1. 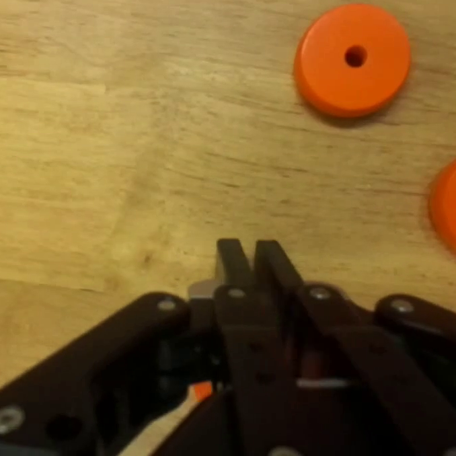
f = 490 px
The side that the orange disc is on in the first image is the right.
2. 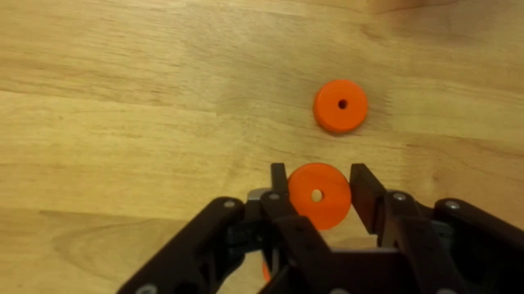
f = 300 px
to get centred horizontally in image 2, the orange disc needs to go left.
